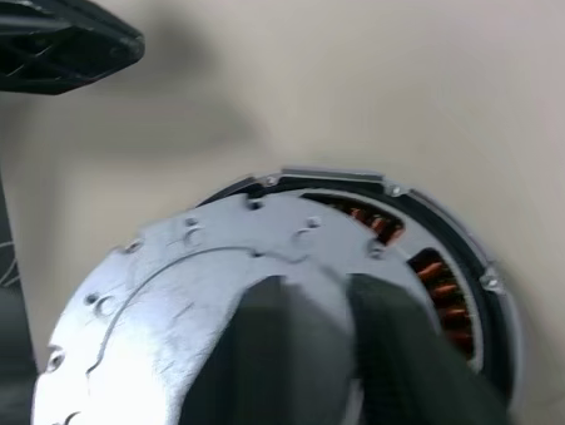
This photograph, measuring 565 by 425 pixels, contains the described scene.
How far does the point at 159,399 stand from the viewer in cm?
8.8

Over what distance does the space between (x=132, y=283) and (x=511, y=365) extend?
8.8 cm

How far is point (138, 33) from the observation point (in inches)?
5.70

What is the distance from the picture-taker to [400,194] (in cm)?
13.5

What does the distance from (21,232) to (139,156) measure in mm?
49

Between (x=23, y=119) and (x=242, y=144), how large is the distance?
9.4 cm

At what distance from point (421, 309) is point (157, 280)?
0.171 feet

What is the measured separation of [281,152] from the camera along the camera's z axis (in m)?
0.17

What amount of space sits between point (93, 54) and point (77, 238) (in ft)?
0.20

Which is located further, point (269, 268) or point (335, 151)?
point (335, 151)

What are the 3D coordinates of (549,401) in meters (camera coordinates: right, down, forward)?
(0.063, 0.044, 0.116)

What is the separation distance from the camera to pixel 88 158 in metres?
0.18

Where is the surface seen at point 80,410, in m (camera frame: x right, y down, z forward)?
(-0.039, 0.038, 0.091)

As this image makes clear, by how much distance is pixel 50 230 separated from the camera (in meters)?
0.17

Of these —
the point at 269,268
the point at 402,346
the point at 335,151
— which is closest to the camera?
the point at 402,346

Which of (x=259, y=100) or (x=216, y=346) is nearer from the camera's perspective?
(x=216, y=346)

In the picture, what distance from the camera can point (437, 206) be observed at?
5.35 inches

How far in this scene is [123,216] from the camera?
0.17 m

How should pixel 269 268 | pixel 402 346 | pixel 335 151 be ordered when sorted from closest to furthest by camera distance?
pixel 402 346
pixel 269 268
pixel 335 151

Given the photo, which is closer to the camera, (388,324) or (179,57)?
(388,324)

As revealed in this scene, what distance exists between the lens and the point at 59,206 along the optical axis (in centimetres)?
17.1

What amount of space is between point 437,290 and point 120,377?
0.07 m

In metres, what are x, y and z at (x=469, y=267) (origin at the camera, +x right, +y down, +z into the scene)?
(0.045, 0.013, 0.121)
